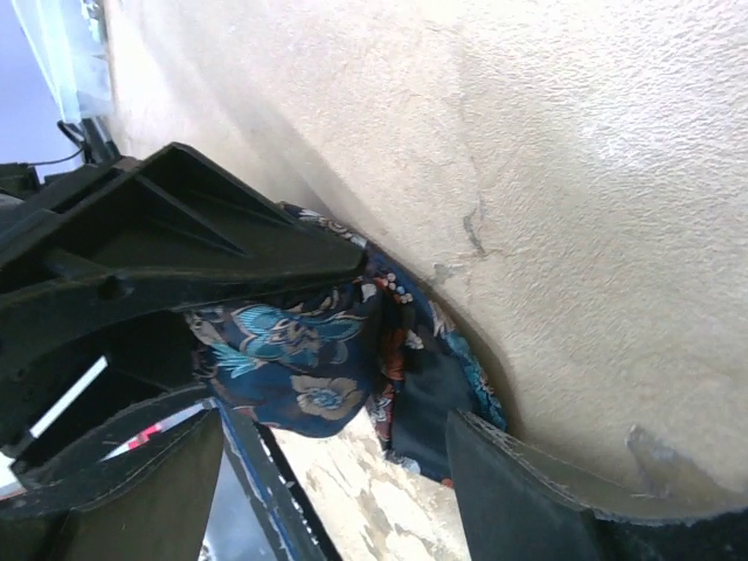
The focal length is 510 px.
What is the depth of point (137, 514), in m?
0.082
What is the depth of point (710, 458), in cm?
10.2
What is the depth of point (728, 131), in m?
0.084
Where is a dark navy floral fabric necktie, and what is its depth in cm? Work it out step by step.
Location: (306, 357)
Edge pixels: (293, 431), (418, 289)
Apparent size = sqrt((418 - 293)^2 + (431 - 289)^2) = 189 px
Actual size: about 6.4 cm
Depth = focal length * actual size / apparent size = 510 * 6.4 / 189 = 17.3 cm
